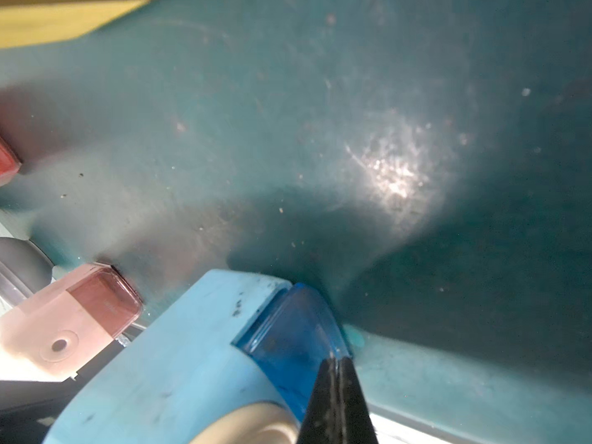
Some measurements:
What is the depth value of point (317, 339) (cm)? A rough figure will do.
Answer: 10
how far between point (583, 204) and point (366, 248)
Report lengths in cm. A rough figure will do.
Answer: 5
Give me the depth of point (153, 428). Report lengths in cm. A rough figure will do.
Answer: 8
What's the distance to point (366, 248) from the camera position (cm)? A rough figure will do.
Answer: 8
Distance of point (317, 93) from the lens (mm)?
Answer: 65
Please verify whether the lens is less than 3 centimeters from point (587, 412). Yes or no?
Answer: no
